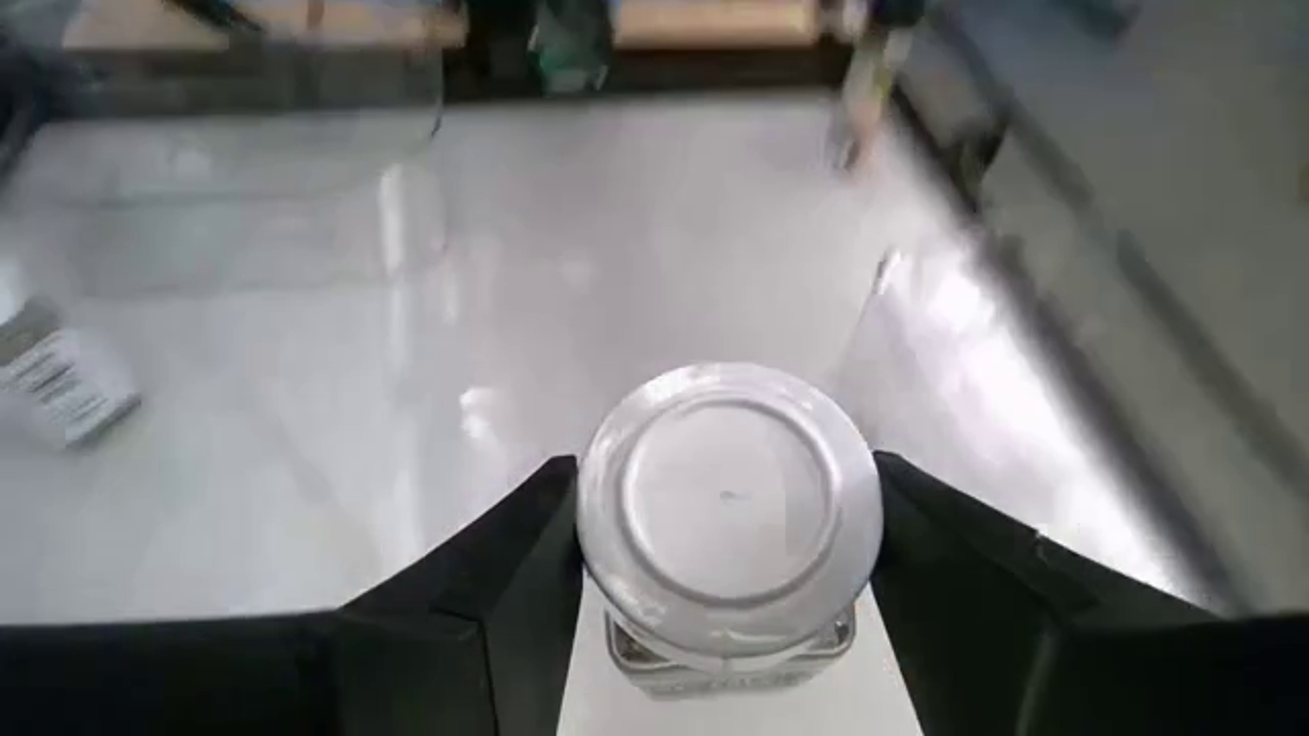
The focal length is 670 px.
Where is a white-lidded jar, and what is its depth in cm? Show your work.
Location: (729, 489)
Edges: (577, 521), (880, 521)
Size in pixels = 880 - 577 = 303 px
Real size ≈ 4.1 cm
Distance from the camera = focal length · real size / size in pixels = 670 · 4.1 / 303 = 9.1 cm
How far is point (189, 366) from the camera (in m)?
0.404
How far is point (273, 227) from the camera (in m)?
0.473
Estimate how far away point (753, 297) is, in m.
0.495
